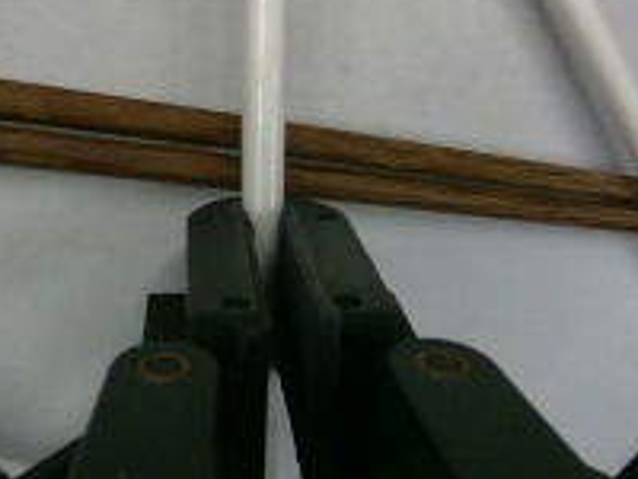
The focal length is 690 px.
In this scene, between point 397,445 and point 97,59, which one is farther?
point 97,59

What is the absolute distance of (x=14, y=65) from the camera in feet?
0.33

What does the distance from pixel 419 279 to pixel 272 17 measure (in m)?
0.05

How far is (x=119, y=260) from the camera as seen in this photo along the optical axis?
109 mm

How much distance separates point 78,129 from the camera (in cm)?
10.4

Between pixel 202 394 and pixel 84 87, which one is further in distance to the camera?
pixel 84 87

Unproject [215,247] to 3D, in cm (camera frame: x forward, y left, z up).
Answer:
(8.6, 1.3, -0.1)

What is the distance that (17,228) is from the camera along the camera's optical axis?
0.10m

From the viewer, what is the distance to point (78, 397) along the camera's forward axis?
0.11m

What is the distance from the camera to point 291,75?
11.6 centimetres

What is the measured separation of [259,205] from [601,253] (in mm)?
74

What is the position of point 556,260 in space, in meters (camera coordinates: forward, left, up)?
(0.135, -0.042, -0.004)

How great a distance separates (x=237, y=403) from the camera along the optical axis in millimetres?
75

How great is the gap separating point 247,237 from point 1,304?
0.146 feet

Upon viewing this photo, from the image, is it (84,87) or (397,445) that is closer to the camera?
(397,445)

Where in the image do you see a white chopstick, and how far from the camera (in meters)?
(263, 65), 0.112 meters

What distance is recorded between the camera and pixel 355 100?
120 mm

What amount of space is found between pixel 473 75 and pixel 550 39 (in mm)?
16
